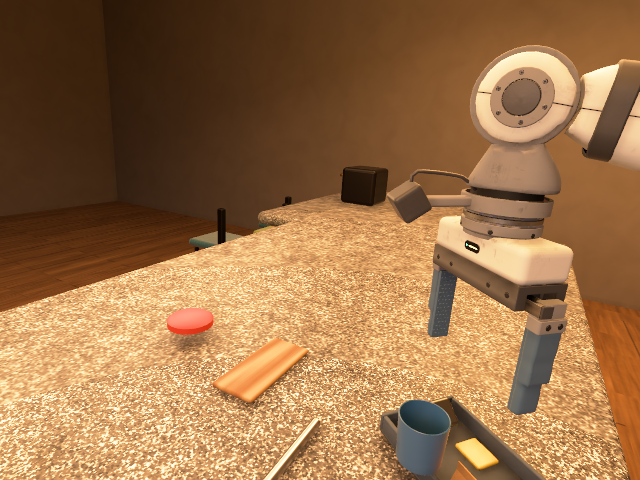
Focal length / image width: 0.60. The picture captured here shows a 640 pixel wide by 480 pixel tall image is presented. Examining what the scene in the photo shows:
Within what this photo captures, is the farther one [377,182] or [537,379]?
[377,182]

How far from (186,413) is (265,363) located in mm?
195

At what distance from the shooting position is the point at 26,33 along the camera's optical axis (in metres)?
5.852

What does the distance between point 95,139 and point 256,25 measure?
375.3 centimetres

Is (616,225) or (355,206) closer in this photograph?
(355,206)

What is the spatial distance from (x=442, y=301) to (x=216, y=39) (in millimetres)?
6356

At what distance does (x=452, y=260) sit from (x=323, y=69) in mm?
5200

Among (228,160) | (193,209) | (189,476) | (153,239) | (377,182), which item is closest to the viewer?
(189,476)

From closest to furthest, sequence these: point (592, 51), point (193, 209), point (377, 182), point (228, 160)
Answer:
point (377, 182), point (592, 51), point (228, 160), point (193, 209)

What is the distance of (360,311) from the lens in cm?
116.2

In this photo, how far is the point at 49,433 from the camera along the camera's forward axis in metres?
0.647

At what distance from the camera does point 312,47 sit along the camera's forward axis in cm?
506.7

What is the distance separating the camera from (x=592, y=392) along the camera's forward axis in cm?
84.7

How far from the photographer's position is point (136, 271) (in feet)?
4.453

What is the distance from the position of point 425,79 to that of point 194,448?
15.256ft

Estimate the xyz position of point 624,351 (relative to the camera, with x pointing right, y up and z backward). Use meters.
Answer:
(2.452, -0.898, -3.152)

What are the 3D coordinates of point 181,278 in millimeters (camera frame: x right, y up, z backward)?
(-468, -130, -1321)

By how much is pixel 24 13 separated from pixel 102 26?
1.225 metres

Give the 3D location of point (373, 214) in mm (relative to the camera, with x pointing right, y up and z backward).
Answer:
(352, 168, -2575)

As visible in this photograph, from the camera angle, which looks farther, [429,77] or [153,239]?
[153,239]

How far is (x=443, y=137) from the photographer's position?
14.858 feet

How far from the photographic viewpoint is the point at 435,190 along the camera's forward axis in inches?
184.92

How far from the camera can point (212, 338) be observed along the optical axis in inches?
37.97
